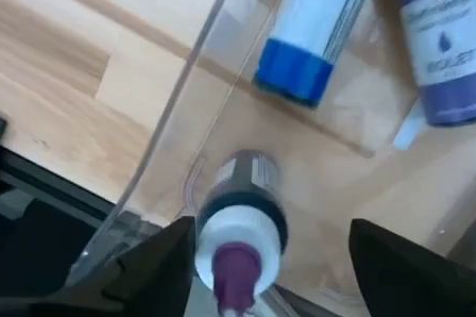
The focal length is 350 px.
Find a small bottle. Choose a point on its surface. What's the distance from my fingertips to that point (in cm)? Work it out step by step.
Where the fingertips would meet: at (275, 231), depth ≈ 10.9 cm
Small bottle: at (322, 2), depth ≈ 14.3 cm
Forward = object depth − fingertip depth = 14.3 − 10.9 = 3.4 cm
Right of the fingertips ≈ 2.3 cm
Down from the fingertips ≈ -8.9 cm
Total distance = √(forward² + right² + down²) = √(3.4² + 2.3² + (-8.9)²) = 9.8 cm
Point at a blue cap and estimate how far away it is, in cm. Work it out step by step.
Pixel: (294, 71)
Edges: (259, 60), (325, 86)
Apparent size = √((325 − 259)² + (86 − 60)²) = 71 px
True size ≈ 3.3 cm
Depth = focal length × true size ÷ apparent size = 350 × 3.3 ÷ 71 = 16.3 cm
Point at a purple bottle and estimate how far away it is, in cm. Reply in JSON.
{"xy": [449, 22], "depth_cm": 14.2}
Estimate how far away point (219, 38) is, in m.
0.186
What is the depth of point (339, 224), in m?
0.210
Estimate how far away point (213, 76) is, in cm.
19.1
